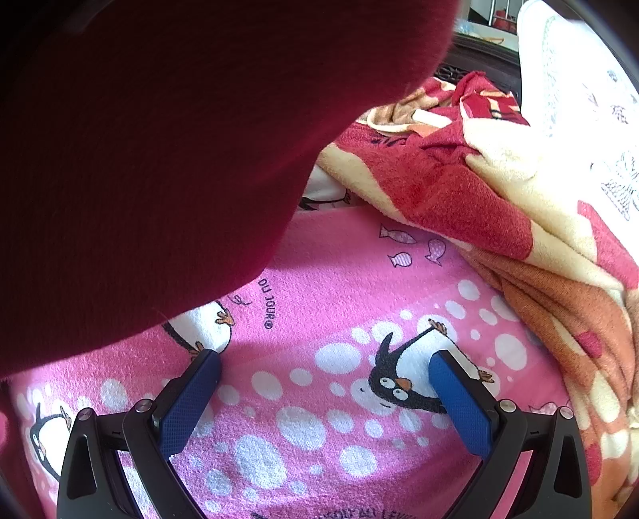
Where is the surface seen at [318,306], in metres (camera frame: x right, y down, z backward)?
(-0.002, 0.011, -0.120)

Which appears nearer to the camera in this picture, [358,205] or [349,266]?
[349,266]

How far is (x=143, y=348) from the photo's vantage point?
0.090 m

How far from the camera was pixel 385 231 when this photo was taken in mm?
146

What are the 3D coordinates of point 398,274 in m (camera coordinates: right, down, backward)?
(0.042, -0.005, -0.131)

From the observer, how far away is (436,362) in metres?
0.097

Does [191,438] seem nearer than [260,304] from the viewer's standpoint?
Yes

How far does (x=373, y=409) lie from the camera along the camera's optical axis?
0.093 meters

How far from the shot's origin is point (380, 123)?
0.761 ft

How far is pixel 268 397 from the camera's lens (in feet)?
0.311

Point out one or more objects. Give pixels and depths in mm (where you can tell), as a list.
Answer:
- blanket (332, 288): 125 mm
- sweater (160, 140)

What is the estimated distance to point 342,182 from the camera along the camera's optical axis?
0.478 ft

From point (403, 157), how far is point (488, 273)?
10.3 centimetres

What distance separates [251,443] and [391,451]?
0.057 meters

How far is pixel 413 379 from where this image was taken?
0.100 m

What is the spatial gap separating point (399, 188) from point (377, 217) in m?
0.024

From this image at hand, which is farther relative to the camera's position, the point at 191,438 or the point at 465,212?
the point at 465,212

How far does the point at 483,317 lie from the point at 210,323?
0.469 feet
